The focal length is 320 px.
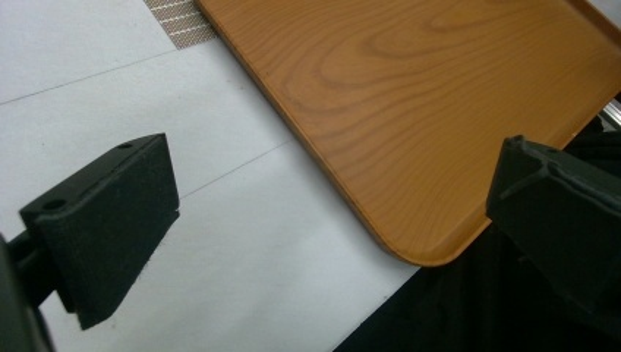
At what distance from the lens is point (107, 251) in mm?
63

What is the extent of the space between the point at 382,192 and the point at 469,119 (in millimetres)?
103

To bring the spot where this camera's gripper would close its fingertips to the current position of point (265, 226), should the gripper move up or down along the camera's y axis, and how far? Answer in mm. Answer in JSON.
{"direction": "down", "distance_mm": 32}

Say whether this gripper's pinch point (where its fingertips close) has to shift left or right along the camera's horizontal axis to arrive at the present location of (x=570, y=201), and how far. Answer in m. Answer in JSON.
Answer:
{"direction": "right", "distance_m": 0.046}

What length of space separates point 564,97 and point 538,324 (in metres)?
0.200

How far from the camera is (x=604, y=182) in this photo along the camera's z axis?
0.203 ft

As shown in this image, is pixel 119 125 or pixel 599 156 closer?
pixel 119 125

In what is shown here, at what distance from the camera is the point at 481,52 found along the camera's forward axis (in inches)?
10.89

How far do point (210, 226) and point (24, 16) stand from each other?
0.550ft

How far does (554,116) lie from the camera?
0.873 ft

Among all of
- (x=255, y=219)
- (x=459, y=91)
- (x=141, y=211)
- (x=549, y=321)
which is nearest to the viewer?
(x=141, y=211)

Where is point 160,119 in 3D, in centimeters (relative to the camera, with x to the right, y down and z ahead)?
(-8.6, -3.3, 18.2)

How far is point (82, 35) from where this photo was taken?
0.625 ft

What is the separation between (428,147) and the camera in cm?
21.8

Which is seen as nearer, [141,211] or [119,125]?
[141,211]

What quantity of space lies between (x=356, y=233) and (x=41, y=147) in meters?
0.171

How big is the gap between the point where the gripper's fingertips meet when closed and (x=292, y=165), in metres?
0.086

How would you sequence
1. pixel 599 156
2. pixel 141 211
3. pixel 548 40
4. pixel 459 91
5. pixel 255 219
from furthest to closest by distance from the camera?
pixel 548 40 > pixel 599 156 > pixel 459 91 > pixel 255 219 > pixel 141 211

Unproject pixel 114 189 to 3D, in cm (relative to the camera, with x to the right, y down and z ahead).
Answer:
(-4.0, 0.3, 6.5)

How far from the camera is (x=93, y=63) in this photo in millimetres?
185

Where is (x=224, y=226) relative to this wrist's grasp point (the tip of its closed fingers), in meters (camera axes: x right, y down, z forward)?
(-0.050, 0.031, 0.058)

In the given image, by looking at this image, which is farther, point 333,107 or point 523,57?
point 523,57

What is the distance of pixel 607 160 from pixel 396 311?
24.4 centimetres

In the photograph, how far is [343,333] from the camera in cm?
15.9

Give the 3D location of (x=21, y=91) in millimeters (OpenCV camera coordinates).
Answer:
(-154, -45, 168)

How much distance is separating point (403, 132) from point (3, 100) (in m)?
0.229

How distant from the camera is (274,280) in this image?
16.1 centimetres
